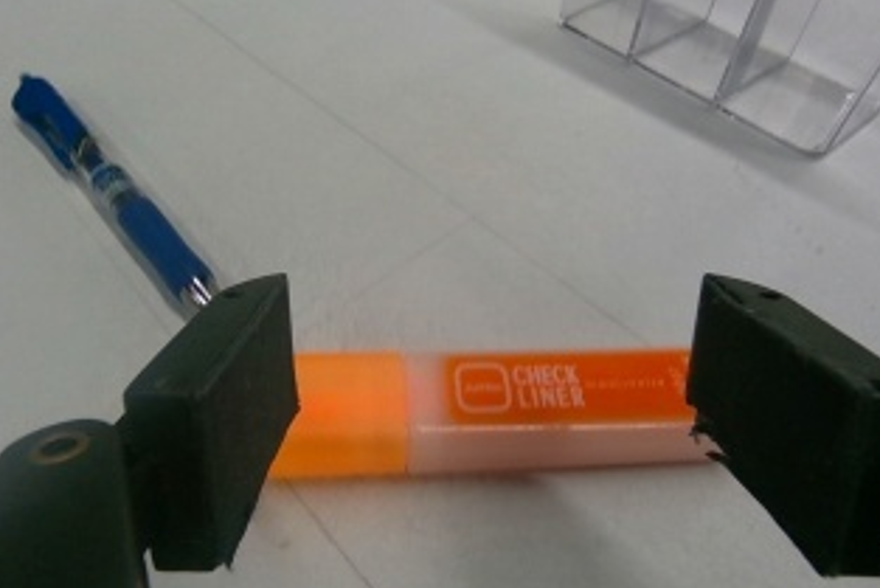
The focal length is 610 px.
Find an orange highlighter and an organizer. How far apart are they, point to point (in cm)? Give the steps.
Orange highlighter: pixel (406, 414), depth ≈ 13.0 cm
Organizer: pixel (783, 26), depth ≈ 20.5 cm
Gap across the image ≈ 16.8 cm
Depth gap = 20.5 - 13.0 = 7.5 cm
Total distance = √(gap across the image² + depth gap²) = √(16.8² + 7.5²) = 18.4 cm
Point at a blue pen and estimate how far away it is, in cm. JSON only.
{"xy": [37, 105], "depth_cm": 21.1}
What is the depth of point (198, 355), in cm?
7.3
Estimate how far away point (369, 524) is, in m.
0.132
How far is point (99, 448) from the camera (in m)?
0.063
